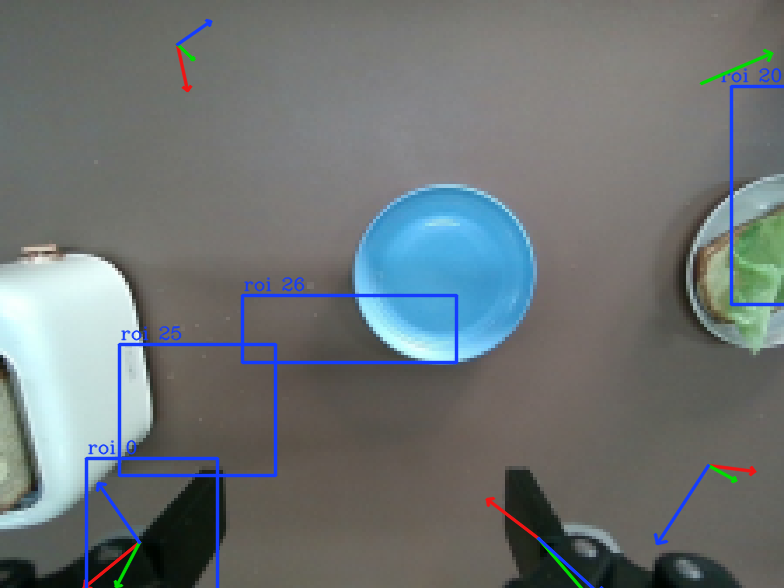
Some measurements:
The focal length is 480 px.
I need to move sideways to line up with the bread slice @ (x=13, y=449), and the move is 30 centimetres left.
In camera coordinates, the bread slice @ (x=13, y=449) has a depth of 39 centimetres.
